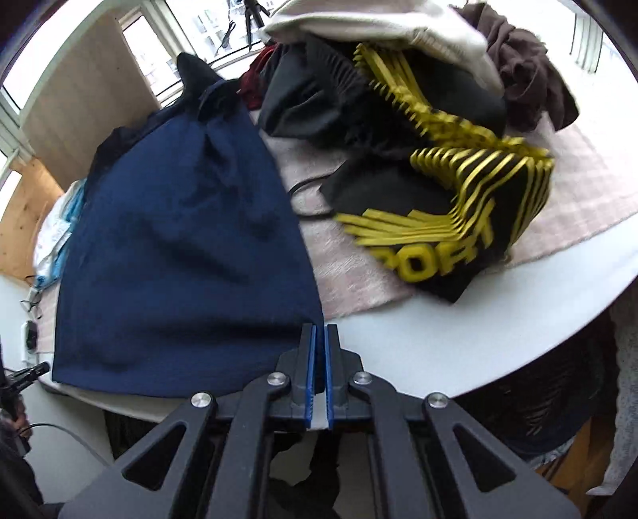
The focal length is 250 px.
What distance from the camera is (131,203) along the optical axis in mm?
172

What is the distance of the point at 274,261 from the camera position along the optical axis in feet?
0.461

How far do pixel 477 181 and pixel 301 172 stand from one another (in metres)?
0.119

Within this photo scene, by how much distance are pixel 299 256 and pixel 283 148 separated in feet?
0.333

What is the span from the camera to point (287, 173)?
17.2cm

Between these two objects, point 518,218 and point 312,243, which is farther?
point 312,243

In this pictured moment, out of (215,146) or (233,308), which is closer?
(233,308)

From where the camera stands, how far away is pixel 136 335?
0.417 feet

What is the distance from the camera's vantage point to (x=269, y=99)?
0.163m

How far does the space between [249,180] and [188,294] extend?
0.294 ft

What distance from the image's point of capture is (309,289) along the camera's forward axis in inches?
5.13

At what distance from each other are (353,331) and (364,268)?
0.115 feet

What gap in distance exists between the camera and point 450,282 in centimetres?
11.7

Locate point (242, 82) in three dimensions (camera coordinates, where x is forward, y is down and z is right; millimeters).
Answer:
(239, -233, -97)

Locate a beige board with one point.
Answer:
[84, 92]

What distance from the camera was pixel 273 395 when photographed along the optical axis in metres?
0.067

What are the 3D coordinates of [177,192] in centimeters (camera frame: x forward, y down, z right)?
(16.8, -5.8, -11.4)
